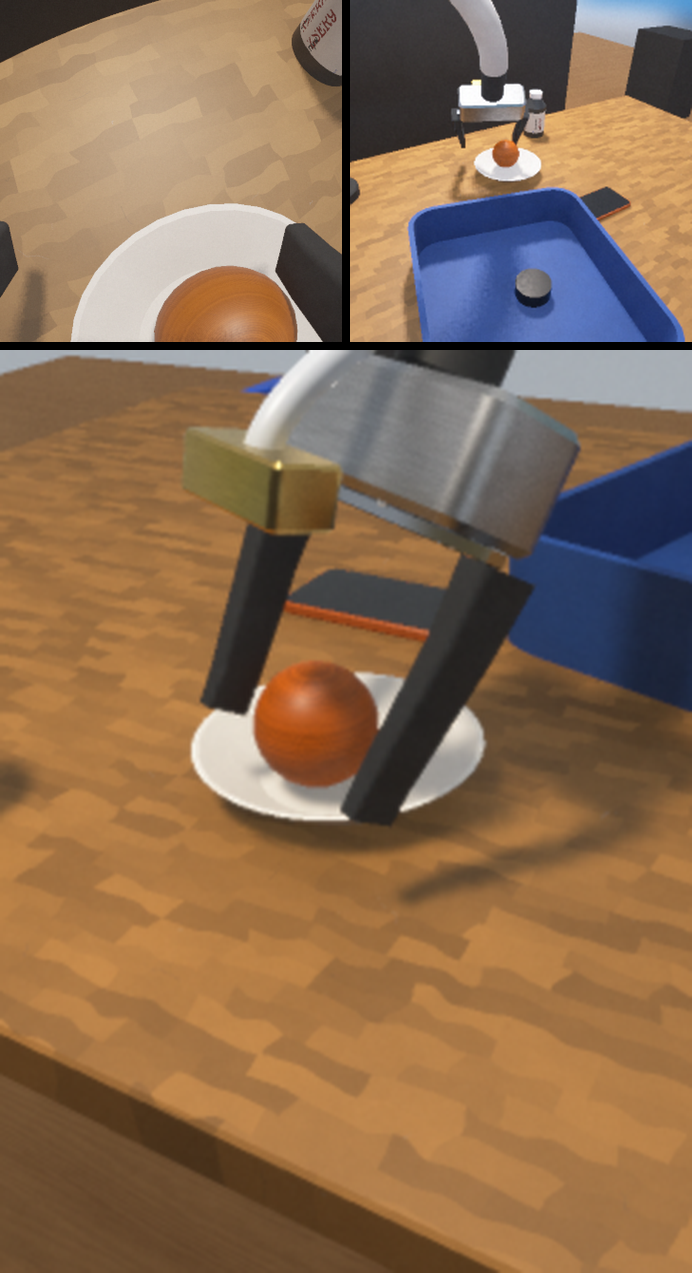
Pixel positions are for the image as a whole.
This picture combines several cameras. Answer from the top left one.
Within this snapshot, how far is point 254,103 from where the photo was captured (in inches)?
6.68

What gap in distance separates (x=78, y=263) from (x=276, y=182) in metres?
0.117

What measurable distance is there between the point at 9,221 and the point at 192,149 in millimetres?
109

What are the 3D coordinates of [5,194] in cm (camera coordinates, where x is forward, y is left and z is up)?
(14.5, 9.1, -1.3)

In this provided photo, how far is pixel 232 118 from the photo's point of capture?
0.166 meters

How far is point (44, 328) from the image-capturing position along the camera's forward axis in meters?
0.132

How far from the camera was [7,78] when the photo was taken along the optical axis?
16.0 centimetres

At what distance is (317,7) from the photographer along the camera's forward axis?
0.143 meters

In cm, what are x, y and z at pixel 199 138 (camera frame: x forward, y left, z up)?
(16.2, -1.6, 1.8)

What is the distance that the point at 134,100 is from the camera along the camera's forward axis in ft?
0.535

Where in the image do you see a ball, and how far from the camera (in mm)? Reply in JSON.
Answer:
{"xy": [227, 309], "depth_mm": 88}

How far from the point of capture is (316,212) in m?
0.159

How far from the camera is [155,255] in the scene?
0.432ft

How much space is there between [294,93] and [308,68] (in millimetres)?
24

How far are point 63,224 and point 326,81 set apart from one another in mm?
188
